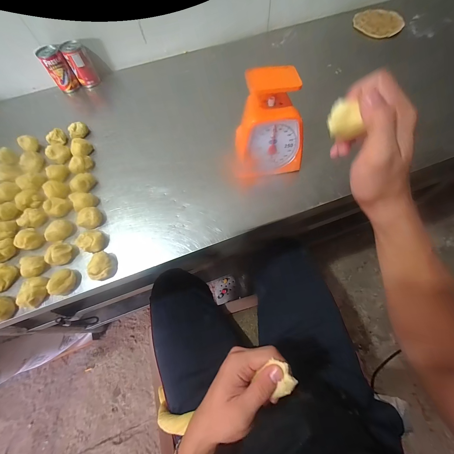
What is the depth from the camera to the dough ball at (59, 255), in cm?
38.0
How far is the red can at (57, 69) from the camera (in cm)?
55.6
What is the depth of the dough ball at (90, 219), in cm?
40.8
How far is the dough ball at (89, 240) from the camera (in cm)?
38.8
